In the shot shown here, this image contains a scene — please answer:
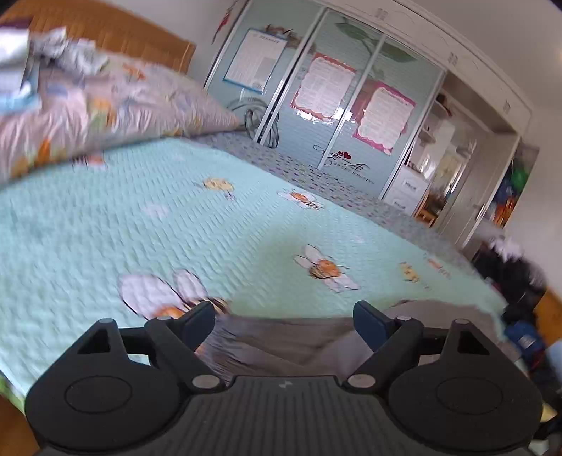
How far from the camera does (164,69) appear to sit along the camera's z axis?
36.03 inches

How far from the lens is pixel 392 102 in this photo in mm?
2220

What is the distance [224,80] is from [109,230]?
2464 mm

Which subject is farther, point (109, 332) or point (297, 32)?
point (297, 32)

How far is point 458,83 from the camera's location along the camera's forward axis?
81.25 inches

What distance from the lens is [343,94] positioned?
7.448 feet

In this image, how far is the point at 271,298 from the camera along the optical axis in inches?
14.81

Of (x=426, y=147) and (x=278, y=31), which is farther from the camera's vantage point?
(x=426, y=147)

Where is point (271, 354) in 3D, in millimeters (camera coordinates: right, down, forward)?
(-12, 145, 278)

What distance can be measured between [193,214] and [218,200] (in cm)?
11.5

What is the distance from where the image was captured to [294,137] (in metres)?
2.48

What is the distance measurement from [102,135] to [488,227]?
331.6cm

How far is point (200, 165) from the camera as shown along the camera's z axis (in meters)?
0.77

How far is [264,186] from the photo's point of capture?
2.794 ft

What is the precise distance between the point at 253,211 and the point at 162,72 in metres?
0.78

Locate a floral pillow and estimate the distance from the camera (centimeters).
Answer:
[104,103], 47.5 centimeters

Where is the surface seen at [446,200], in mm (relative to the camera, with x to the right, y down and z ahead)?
(2380, -426, 3272)

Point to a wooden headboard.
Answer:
[115,29]

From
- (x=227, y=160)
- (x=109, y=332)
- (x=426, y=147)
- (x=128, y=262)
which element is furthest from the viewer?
(x=426, y=147)
